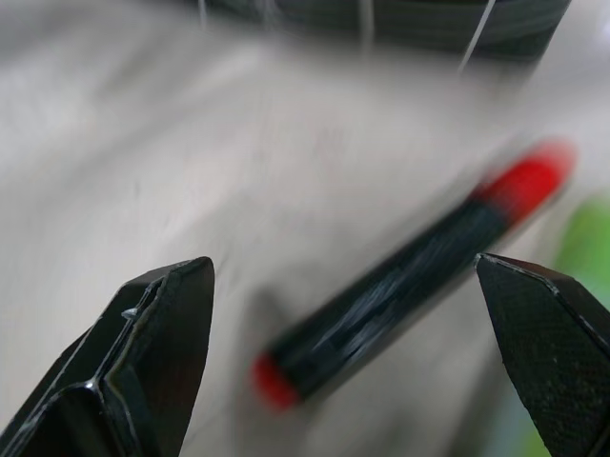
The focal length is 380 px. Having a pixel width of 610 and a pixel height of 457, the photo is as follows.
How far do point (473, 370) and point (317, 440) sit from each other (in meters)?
0.049

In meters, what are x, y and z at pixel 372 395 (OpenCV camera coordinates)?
(0.021, 0.048, 0.108)

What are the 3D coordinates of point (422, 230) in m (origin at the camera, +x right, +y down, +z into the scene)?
(0.040, 0.001, 0.122)

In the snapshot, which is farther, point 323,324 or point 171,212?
point 171,212

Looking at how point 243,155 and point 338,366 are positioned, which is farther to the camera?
point 243,155

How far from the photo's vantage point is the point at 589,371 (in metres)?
0.061

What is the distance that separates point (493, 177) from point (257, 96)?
0.342 ft

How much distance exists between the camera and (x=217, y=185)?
14.9 cm

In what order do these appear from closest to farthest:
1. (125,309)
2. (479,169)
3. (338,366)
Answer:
(125,309)
(338,366)
(479,169)

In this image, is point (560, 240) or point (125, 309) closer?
point (125, 309)

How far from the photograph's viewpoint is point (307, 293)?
0.410ft

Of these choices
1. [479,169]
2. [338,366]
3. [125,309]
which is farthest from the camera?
[479,169]

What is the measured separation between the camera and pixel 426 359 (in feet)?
0.367

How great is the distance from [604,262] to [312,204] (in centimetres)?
9.4

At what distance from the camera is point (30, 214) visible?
0.485 feet

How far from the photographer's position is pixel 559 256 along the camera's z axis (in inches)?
4.82

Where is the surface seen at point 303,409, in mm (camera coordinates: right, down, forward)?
(1, 52, 108)

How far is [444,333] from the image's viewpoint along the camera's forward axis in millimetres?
115

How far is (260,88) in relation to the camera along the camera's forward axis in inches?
6.79

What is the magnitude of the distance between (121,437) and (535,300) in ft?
0.260

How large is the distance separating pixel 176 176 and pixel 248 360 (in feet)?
0.261

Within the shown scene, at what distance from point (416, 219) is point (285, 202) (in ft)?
0.158

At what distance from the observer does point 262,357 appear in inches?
4.20
